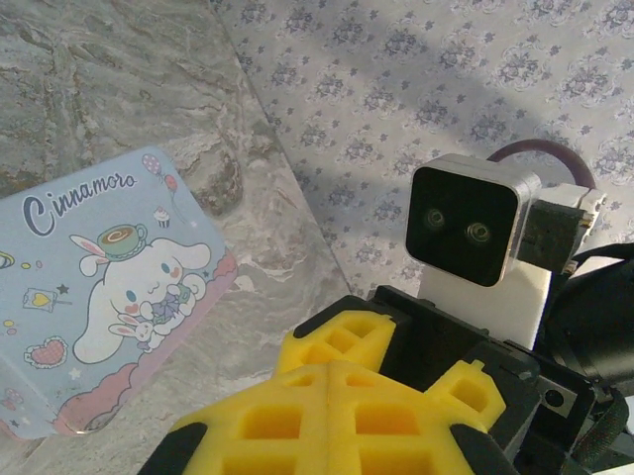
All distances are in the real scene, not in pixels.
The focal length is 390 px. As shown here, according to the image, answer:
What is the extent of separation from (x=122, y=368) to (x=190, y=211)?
0.436 feet

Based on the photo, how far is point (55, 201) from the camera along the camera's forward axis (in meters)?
0.226

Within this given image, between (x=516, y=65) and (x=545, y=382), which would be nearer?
(x=545, y=382)

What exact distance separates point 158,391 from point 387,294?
24.3 centimetres

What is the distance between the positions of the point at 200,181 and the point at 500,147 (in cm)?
43.4

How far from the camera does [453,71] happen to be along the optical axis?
57.3cm

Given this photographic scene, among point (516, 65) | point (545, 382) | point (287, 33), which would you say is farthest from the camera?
point (287, 33)

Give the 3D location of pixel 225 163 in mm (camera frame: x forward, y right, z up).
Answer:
(499, -124, 95)

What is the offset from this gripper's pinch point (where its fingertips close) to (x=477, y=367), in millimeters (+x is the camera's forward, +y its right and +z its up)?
(34, 50, -8)

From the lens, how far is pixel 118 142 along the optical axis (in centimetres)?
37.1

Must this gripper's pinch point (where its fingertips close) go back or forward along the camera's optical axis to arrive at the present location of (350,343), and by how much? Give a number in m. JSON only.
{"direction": "forward", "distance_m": 0.044}

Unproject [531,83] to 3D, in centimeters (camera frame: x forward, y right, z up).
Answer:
(54.1, 29.5, 21.7)

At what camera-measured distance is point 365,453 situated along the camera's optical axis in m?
0.056

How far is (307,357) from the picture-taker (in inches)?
5.18

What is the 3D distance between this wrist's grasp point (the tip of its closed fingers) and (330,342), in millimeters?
45

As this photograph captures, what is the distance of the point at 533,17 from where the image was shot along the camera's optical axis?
0.518 meters

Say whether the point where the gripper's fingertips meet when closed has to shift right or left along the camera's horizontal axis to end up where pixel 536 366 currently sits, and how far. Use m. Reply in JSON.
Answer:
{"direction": "right", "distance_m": 0.073}

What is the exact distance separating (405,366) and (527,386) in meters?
0.053

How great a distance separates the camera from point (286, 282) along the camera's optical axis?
20.51 inches

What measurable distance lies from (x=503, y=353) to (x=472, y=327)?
0.020 meters

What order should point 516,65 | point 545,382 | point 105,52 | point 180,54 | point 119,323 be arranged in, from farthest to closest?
point 516,65
point 180,54
point 105,52
point 119,323
point 545,382

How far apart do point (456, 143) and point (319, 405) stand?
1.959ft

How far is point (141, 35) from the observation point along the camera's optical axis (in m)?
0.448

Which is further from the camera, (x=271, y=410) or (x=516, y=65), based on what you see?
(x=516, y=65)

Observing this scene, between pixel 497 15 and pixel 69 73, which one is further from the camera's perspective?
pixel 497 15

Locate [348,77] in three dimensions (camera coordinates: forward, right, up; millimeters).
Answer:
(630, 43, 261)

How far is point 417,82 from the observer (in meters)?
0.595
